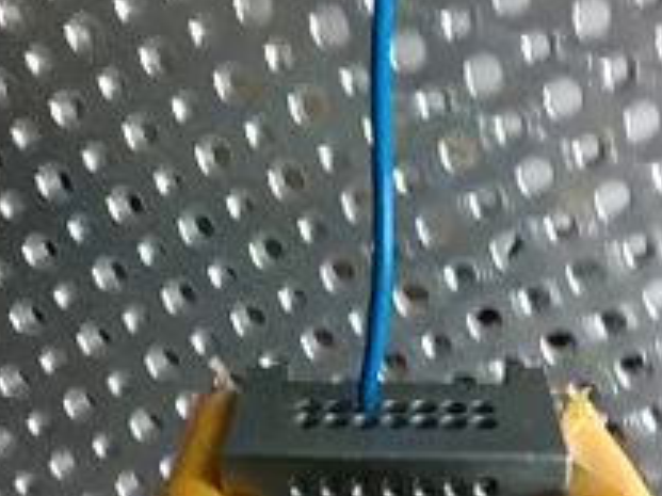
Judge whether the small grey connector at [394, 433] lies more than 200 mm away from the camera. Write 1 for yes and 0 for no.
0
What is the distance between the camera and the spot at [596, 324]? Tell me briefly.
242 mm.
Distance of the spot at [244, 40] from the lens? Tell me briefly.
Approximately 245 mm.
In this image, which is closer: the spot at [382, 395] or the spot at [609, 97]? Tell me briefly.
Going with the spot at [382, 395].
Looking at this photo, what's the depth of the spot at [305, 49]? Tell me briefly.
Close to 242 mm.
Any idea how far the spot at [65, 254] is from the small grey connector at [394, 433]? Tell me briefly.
Best guess: 173 mm.
